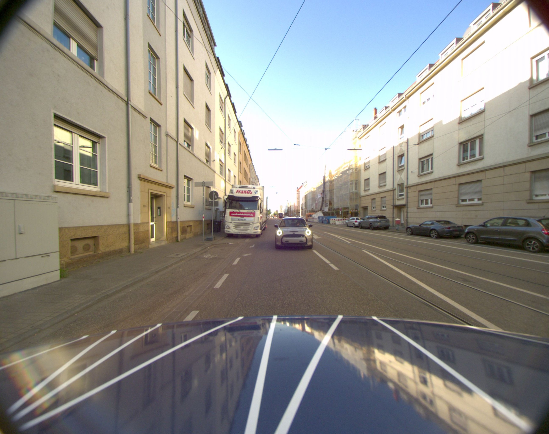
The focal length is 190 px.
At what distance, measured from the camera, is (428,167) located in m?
19.0

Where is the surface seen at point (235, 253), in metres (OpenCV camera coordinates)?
(-1.80, 1.53, 8.68)

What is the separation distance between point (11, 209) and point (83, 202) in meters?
2.01

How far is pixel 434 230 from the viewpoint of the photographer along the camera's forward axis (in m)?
13.4

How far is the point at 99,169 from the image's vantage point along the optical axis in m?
5.94

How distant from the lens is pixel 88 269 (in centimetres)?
544

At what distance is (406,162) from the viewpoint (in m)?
21.3

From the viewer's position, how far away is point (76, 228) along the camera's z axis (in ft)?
16.9

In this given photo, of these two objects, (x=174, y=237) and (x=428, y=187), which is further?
(x=428, y=187)

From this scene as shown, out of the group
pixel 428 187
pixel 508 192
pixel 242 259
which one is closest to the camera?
pixel 242 259

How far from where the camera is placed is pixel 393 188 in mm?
23181

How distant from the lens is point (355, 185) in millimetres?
31788

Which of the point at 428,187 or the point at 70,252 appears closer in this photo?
the point at 70,252

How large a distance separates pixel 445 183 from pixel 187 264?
20.5 m

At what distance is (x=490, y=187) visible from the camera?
42.7 feet

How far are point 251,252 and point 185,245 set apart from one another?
3.87m

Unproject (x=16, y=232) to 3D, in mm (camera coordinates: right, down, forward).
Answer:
(-4717, 243, 3516)

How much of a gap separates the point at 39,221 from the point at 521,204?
68.3 feet

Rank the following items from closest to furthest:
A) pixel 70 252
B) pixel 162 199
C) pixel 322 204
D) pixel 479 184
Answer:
1. pixel 70 252
2. pixel 162 199
3. pixel 479 184
4. pixel 322 204

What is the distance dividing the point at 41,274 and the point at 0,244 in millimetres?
879

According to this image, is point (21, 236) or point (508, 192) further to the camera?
point (508, 192)

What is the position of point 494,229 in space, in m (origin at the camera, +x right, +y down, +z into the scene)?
(10.95, 0.51, 9.65)

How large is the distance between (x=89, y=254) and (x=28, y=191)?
2235mm
